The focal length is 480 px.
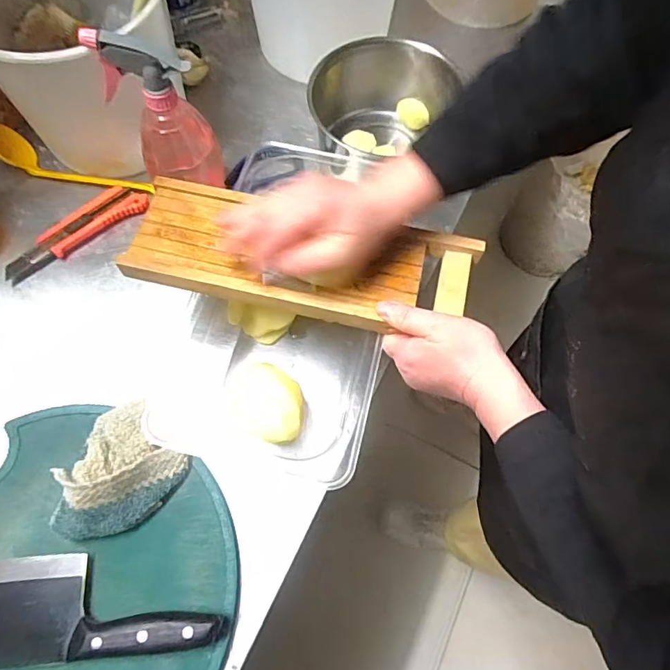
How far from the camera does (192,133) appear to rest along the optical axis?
51.7cm

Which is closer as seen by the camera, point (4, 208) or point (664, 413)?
point (664, 413)

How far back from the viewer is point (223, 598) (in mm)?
411

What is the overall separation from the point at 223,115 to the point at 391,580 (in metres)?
1.078

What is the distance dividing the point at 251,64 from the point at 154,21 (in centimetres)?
25.0

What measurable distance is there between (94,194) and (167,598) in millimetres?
449

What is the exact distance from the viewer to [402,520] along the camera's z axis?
3.860 ft

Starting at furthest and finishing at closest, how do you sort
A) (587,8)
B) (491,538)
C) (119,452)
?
(491,538)
(119,452)
(587,8)

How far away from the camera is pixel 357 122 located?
643mm

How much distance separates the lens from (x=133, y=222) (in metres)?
0.563

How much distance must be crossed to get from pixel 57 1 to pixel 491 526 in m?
0.829

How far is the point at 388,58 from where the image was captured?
57.8 cm

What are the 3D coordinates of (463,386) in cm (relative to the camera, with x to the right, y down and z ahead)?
(9.7, 3.9, 36.3)

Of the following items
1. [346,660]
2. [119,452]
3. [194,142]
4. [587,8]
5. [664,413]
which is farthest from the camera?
[346,660]

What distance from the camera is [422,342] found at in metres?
0.372

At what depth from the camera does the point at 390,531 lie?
1.173m

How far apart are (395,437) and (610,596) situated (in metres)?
0.976

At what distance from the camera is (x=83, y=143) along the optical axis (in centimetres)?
53.0

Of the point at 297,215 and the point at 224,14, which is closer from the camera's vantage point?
the point at 297,215

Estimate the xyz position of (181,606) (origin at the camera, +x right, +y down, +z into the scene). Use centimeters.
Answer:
(-13.4, 23.8, 41.0)

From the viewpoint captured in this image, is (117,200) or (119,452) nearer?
(119,452)

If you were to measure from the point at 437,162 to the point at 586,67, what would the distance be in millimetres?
108

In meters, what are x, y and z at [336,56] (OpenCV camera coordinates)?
(0.001, -0.319, 0.555)
